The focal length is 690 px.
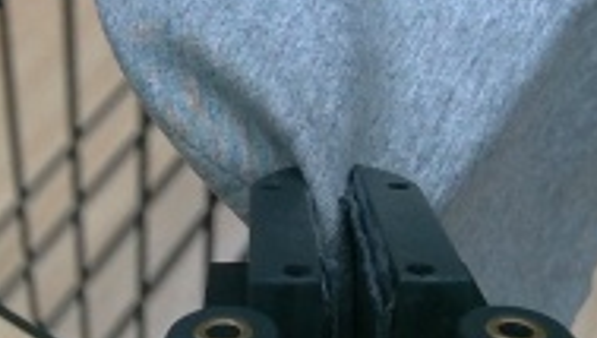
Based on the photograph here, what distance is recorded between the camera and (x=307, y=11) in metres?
0.13

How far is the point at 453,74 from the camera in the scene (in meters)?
0.14

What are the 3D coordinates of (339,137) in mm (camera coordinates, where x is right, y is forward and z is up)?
(7, 120, 5)

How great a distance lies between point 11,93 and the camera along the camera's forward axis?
1.290 ft

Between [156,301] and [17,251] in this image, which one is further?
[17,251]

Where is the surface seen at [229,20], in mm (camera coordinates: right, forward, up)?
(-12, 122, 25)

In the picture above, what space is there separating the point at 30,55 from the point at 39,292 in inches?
6.80

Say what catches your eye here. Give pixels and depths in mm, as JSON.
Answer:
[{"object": "cloth", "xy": [465, 33], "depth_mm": 143}]

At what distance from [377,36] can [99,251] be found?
0.23 metres

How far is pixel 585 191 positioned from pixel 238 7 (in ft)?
0.39

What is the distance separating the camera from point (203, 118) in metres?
0.12

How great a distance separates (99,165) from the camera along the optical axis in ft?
1.19

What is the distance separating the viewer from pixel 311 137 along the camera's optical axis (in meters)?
0.12

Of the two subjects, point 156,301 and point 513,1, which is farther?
point 156,301

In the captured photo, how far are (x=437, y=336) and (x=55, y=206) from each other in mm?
301

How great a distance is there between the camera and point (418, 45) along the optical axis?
5.53 inches

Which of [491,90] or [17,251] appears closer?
[491,90]

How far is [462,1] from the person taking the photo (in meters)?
0.14
